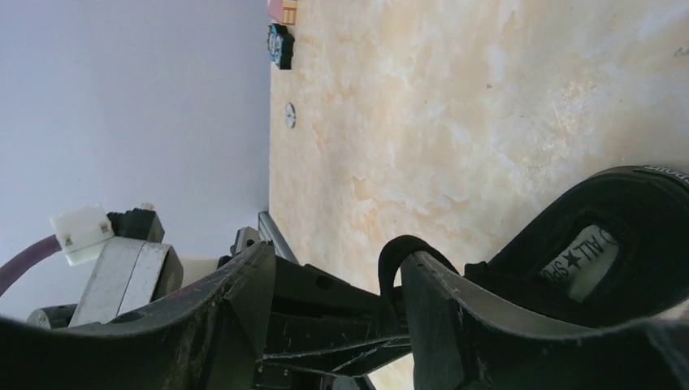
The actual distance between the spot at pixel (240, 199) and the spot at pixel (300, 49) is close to 403 mm.
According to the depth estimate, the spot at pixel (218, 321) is 80 mm from the camera.
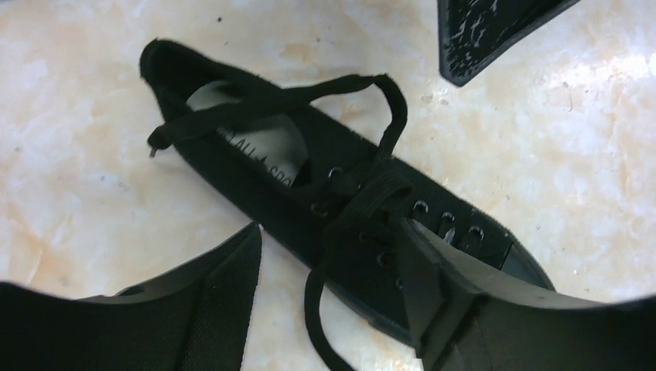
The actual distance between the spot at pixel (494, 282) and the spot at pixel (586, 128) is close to 210 mm.
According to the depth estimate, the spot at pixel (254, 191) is 175 mm from the camera.
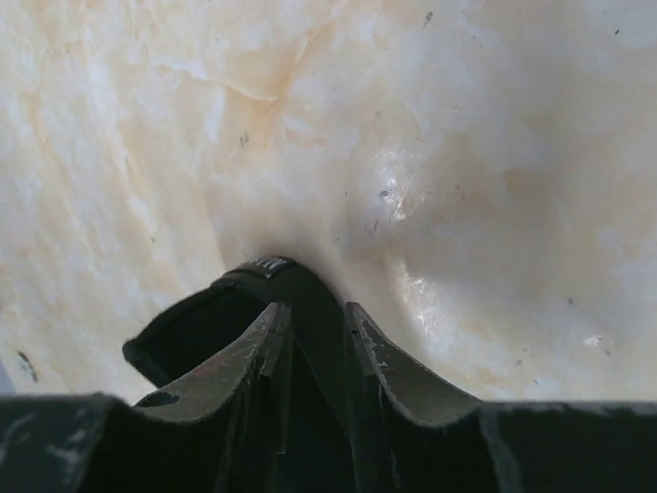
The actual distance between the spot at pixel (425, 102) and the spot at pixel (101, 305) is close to 285 mm.
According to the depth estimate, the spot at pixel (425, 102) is 134 mm from the camera.
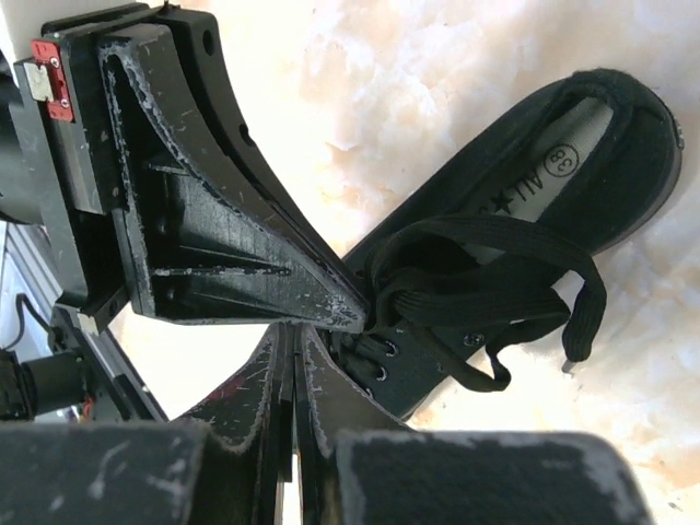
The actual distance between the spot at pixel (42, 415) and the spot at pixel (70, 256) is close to 451 mm.
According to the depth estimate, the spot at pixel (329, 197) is 291 mm from the camera.
